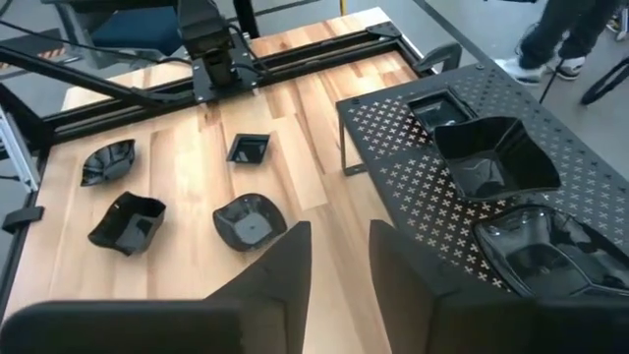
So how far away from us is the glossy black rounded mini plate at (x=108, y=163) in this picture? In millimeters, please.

That's 537 millimeters.

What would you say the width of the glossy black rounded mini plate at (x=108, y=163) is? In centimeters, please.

roughly 8.8 centimeters

